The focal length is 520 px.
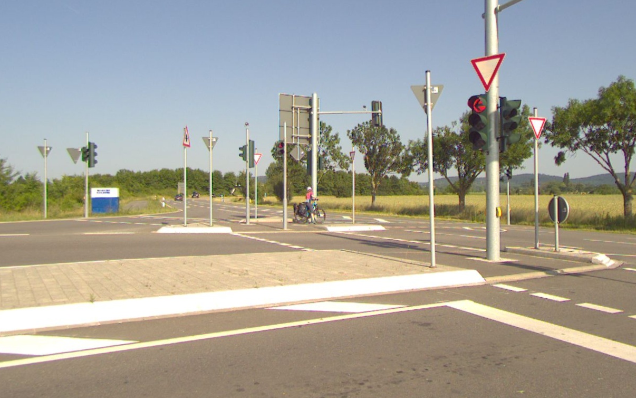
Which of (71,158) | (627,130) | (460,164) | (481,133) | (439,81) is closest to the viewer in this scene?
(439,81)

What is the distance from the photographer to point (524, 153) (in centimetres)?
4766

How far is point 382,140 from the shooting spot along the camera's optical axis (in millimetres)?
59557

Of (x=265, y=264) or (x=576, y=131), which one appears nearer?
(x=265, y=264)

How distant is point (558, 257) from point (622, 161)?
2764 centimetres

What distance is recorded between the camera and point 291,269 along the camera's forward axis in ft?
25.9

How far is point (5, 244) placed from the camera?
1135 centimetres

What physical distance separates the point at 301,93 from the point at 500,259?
16671mm

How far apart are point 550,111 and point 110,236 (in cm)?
3138

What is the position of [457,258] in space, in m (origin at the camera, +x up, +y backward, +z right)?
(-1.15, -10.63, 2.81)

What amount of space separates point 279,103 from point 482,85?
48.2 feet

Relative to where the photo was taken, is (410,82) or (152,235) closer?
(410,82)

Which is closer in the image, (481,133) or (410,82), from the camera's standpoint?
(410,82)

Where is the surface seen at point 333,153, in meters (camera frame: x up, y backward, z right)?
(5.94, -71.05, 2.07)

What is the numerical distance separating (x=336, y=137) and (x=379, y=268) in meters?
62.7

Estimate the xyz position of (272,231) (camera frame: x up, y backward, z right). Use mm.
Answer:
(-1021, -17099, -1495)

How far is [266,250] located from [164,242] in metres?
3.45

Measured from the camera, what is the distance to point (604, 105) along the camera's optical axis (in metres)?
32.1

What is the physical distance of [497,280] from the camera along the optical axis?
8285 millimetres

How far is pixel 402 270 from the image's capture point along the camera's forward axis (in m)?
8.15

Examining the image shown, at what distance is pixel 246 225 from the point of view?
1926 centimetres

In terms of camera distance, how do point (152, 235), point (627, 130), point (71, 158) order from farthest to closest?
point (627, 130), point (71, 158), point (152, 235)

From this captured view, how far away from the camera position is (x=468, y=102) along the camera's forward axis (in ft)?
36.6
